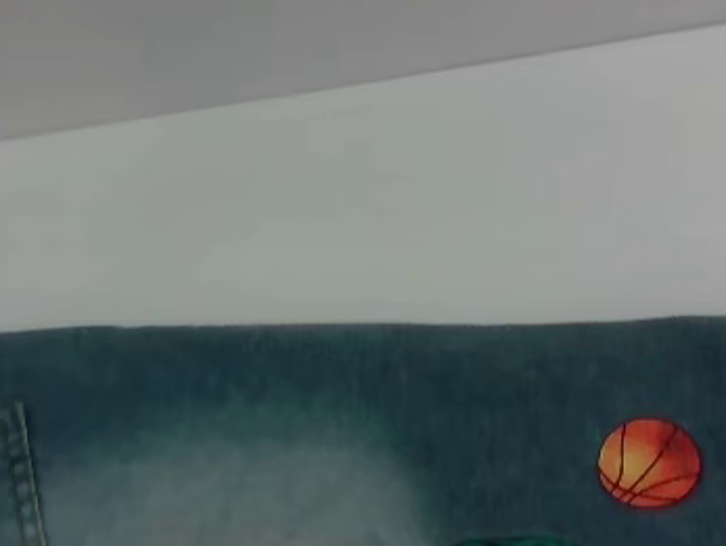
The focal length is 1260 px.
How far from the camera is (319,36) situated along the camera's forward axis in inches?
19.40

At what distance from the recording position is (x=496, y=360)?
393mm

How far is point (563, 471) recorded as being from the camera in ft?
1.19

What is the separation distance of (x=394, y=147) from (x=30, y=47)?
0.503ft

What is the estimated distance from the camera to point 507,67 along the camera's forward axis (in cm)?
49.6

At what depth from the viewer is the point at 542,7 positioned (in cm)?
47.3

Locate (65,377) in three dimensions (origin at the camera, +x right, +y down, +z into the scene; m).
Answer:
(-0.103, 0.037, 0.437)

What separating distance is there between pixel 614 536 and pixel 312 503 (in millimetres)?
89

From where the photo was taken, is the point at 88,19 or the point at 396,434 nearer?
the point at 396,434

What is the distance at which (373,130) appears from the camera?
0.50m

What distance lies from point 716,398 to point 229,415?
15.0 centimetres

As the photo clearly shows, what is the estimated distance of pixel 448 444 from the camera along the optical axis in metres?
0.38

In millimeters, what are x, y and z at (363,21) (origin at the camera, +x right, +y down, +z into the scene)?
(0, -96, 485)

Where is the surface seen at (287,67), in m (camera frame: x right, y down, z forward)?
(-0.030, -0.083, 0.509)

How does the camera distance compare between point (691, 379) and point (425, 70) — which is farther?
point (425, 70)

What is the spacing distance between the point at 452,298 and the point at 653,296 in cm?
6.6

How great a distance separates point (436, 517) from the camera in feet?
1.20

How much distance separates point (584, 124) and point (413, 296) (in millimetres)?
92

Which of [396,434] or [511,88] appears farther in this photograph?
[511,88]

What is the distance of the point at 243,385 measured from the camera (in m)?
0.42

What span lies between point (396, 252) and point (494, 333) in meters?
0.07
